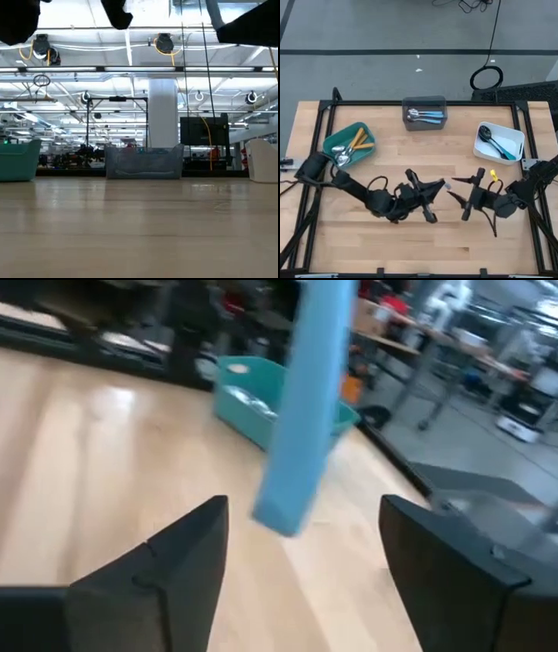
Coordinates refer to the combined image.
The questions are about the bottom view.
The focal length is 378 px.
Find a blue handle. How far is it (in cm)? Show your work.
Location: (313, 372)
Endpoints: (284, 376), (338, 387)
Span in the image = √((338 − 284)² + (387 − 376)²) = 55 px
Physical span ≈ 1.4 cm
Distance = focal length × physical span / span in the image = 378 × 1.4 / 55 = 9.6 cm
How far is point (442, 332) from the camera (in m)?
3.510
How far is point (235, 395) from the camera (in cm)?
54.0
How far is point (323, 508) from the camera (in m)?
0.463
